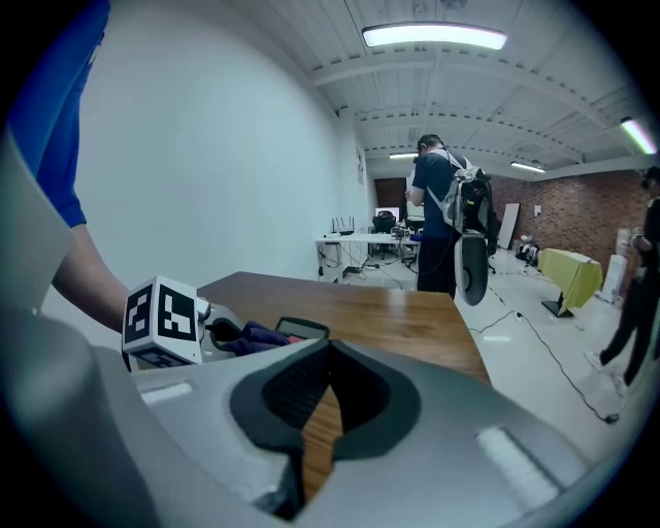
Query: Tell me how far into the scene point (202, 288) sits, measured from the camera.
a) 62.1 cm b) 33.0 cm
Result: a)
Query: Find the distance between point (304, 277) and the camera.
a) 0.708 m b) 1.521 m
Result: b)
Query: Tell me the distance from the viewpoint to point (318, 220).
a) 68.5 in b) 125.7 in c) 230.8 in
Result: a)
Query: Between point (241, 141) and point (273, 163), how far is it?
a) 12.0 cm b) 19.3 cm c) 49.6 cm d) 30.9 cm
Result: d)
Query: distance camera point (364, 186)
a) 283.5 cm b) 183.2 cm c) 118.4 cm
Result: a)
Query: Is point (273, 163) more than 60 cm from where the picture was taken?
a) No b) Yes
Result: b)
